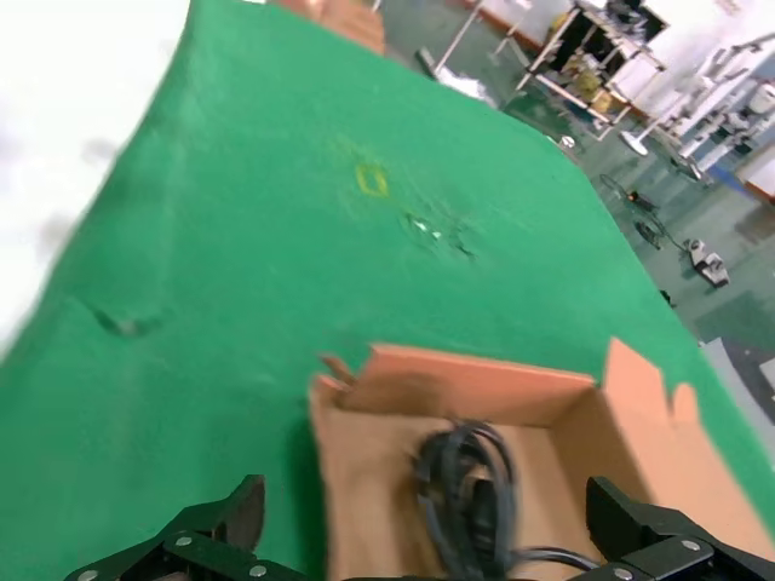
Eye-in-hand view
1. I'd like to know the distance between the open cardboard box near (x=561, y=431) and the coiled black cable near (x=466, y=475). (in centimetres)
12.3
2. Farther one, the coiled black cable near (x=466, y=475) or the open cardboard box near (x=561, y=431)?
open cardboard box
